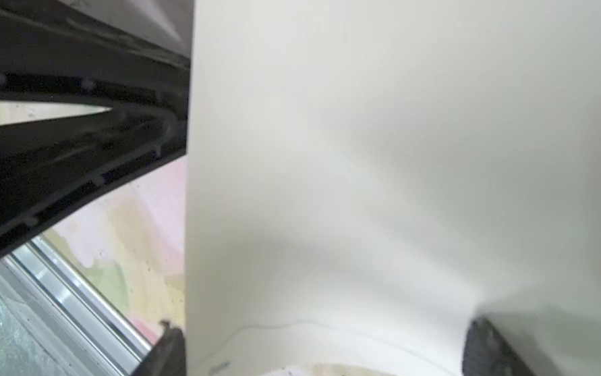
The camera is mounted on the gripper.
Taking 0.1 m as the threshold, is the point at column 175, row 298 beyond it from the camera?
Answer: yes
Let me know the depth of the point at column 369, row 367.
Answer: 0.135 m
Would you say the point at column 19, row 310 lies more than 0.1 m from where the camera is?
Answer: yes
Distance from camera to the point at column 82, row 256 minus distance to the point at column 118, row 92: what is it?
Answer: 0.119 m
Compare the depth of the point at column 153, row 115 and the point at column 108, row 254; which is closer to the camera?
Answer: the point at column 153, row 115
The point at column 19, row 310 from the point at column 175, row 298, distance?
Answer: 0.156 m
